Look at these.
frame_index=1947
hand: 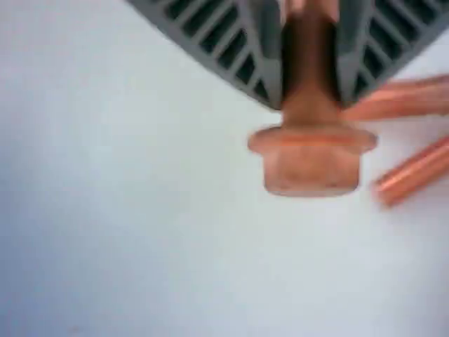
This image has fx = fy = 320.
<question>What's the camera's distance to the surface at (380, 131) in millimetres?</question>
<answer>190 mm.</answer>
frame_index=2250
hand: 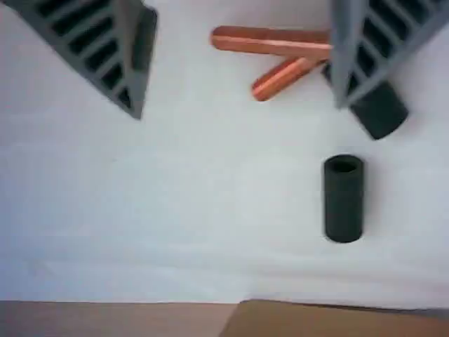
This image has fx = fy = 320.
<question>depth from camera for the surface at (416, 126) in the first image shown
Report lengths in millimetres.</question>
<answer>190 mm.</answer>
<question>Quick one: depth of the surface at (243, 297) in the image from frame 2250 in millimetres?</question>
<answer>250 mm.</answer>
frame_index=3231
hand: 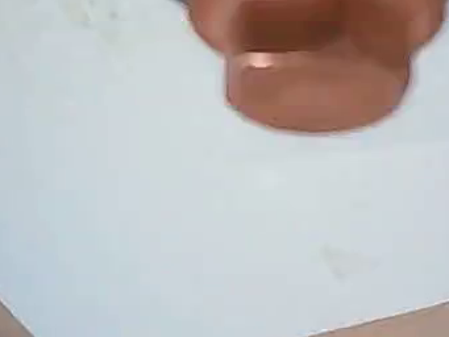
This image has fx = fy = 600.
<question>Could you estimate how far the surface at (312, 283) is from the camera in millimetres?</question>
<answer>280 mm.</answer>
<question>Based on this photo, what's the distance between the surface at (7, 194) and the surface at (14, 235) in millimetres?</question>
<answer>20 mm.</answer>
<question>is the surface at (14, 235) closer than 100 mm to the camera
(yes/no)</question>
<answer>No.</answer>
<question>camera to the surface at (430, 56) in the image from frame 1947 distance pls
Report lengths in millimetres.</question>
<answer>180 mm.</answer>
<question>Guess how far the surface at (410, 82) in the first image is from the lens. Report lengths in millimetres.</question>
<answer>184 mm.</answer>
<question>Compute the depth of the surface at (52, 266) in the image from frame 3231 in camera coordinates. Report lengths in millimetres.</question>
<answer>273 mm.</answer>
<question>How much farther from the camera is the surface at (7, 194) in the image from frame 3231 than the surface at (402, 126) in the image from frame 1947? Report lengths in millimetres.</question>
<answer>77 mm.</answer>
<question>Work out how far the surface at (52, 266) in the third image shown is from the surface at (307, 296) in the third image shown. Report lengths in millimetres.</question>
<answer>118 mm.</answer>
